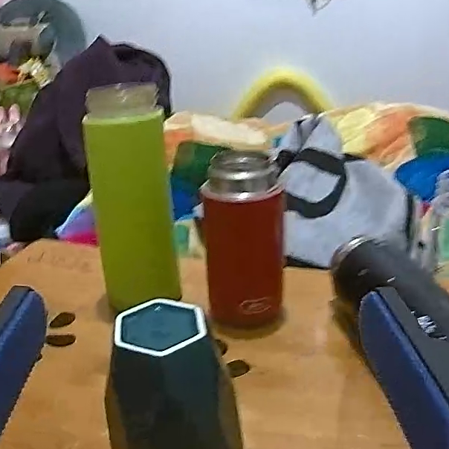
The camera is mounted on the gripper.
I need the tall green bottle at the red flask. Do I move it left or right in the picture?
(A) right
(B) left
(A) right
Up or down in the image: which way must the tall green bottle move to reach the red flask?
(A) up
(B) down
(B) down
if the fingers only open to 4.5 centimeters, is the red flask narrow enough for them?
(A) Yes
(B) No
(B) No
